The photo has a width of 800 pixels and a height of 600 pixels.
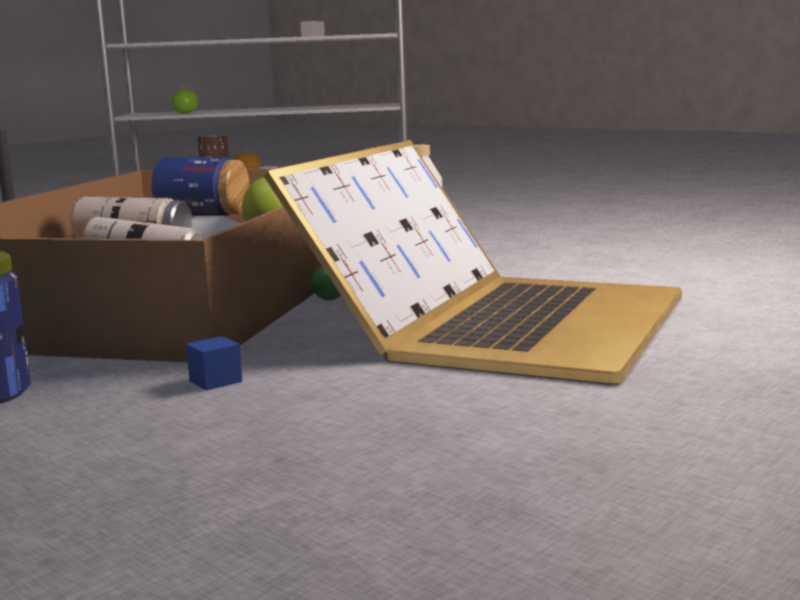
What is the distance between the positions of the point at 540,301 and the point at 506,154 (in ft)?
5.98

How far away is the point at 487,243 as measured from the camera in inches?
58.81

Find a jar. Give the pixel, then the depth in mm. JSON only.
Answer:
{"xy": [202, 184], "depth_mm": 1312}

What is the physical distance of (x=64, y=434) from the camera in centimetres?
77.0

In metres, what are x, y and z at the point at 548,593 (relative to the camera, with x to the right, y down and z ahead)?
(0.078, 0.155, 0.516)

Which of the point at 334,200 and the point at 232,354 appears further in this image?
the point at 334,200

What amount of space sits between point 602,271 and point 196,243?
1.900 ft

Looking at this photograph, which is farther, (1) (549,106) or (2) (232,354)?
(1) (549,106)

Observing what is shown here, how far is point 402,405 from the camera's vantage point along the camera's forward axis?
0.81m

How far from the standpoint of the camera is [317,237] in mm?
932

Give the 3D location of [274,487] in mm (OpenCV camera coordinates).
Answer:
(-85, 126, 659)

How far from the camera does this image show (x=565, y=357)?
877mm

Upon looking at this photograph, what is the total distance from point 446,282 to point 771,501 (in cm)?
53.1

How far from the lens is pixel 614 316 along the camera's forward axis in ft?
3.31

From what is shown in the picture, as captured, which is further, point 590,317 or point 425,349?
point 590,317

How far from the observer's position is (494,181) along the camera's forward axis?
223.6cm

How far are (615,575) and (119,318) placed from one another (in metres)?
0.59

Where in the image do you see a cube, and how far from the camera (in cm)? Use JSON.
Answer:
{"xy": [214, 363], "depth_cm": 86.1}

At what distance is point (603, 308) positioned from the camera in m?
1.04
